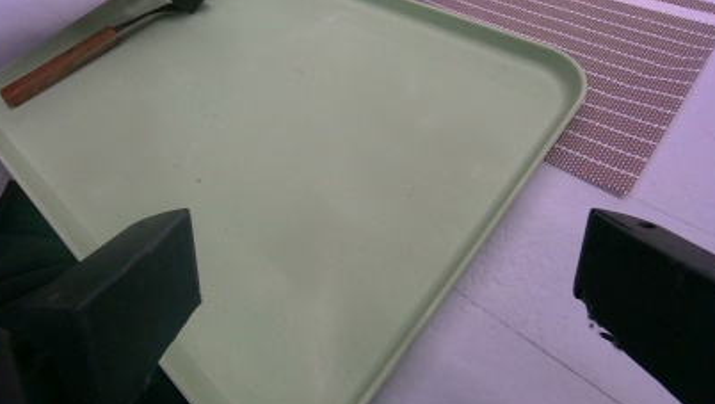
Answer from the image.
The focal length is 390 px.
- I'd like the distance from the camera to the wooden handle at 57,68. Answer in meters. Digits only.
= 0.298
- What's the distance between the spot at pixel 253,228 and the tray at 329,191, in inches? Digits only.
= 1.8
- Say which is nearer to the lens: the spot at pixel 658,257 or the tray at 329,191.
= spot at pixel 658,257
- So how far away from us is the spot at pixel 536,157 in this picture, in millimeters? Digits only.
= 201
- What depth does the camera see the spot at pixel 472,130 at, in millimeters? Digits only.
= 224
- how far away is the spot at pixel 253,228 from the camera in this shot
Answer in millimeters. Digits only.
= 210
